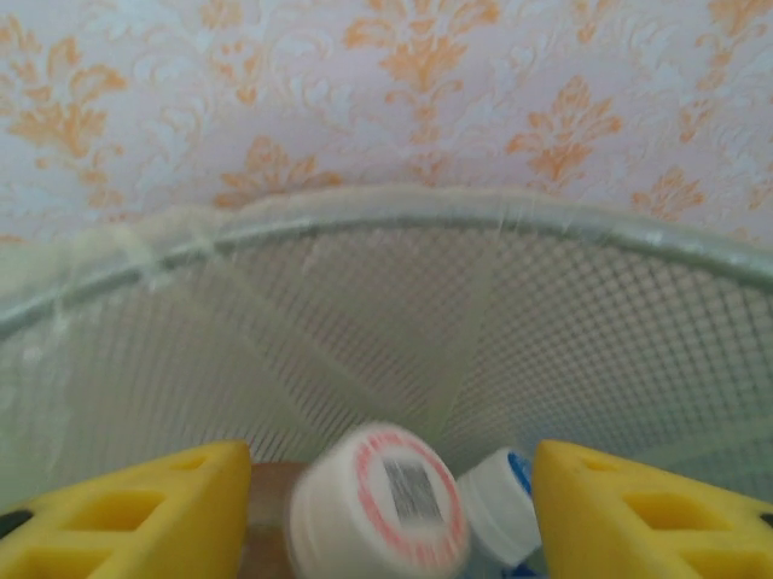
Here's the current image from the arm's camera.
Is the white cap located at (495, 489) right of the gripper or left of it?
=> Right
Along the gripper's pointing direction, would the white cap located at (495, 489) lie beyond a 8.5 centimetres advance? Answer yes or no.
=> No
